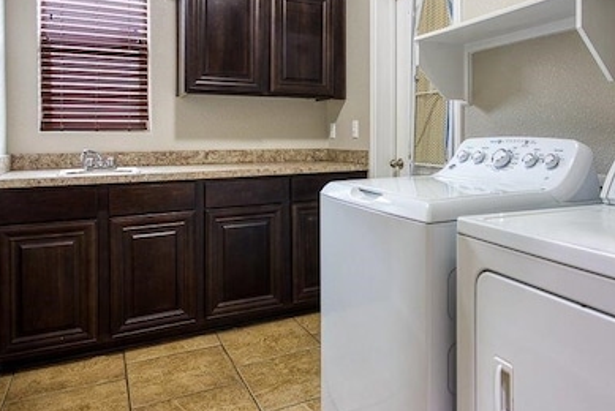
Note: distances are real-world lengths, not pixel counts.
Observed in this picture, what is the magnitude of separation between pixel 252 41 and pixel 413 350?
2344 millimetres

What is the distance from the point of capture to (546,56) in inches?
68.0

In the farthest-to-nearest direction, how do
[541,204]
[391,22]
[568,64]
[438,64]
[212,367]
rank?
1. [391,22]
2. [212,367]
3. [438,64]
4. [568,64]
5. [541,204]

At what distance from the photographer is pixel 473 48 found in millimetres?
2062

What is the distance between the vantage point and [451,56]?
212 centimetres

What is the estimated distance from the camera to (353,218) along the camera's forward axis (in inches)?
58.1

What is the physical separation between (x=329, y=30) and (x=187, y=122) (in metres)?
1.08

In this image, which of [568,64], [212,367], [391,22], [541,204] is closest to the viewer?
[541,204]

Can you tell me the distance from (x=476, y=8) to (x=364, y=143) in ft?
4.08

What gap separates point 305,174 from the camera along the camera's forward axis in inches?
118

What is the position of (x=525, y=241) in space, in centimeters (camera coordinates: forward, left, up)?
(91, -41, -7)

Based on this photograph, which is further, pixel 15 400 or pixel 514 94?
pixel 15 400

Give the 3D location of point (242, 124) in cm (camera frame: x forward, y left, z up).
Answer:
(346, 42, 55)

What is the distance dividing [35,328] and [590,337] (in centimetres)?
247

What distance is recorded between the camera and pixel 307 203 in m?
3.02

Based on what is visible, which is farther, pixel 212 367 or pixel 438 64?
pixel 212 367

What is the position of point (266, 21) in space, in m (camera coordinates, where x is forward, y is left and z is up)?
(3.08, 0.24, 1.12)

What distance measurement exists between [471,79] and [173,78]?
1.93m

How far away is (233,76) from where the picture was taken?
307 cm

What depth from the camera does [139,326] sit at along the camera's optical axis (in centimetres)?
274

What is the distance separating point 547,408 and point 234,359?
6.22 feet

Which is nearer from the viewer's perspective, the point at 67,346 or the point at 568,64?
the point at 568,64

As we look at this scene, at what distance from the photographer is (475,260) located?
1052mm
